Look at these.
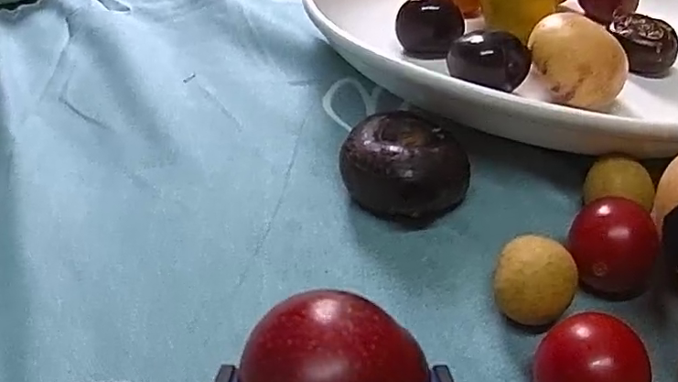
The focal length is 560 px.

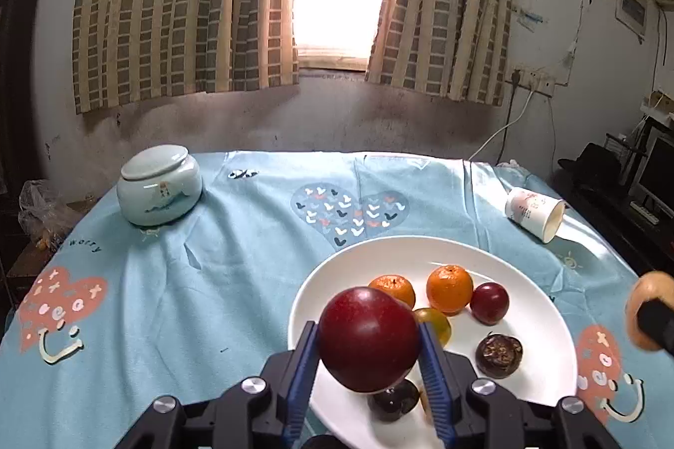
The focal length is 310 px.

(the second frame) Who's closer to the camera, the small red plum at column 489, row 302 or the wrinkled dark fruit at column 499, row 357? The wrinkled dark fruit.
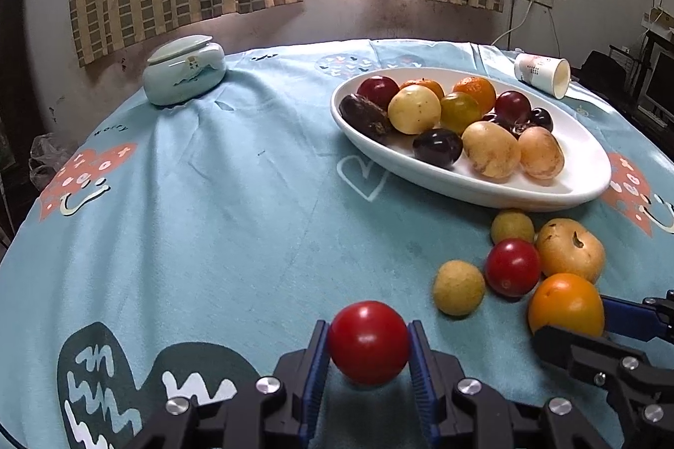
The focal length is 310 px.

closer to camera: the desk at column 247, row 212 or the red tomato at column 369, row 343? The red tomato.
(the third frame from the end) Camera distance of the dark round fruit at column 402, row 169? 18.1 centimetres.
